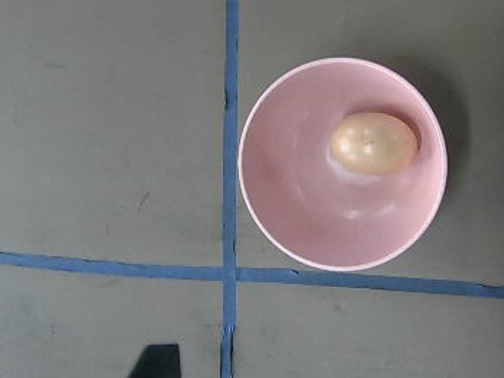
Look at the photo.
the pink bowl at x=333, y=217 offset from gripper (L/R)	10 mm to the left
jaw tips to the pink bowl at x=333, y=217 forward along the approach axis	308 mm
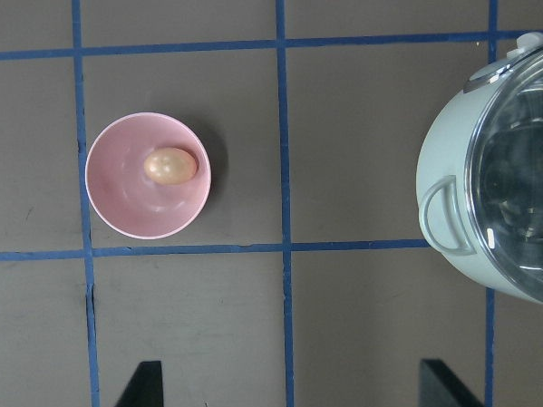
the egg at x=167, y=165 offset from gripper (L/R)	109 mm to the left
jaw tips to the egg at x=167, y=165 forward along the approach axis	310 mm
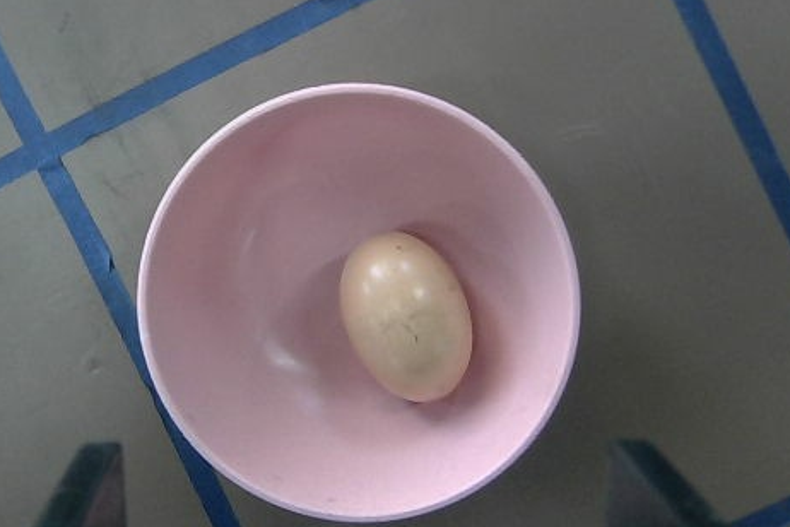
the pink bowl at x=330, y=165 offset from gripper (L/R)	1 mm to the left
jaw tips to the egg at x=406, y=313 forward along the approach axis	97 mm
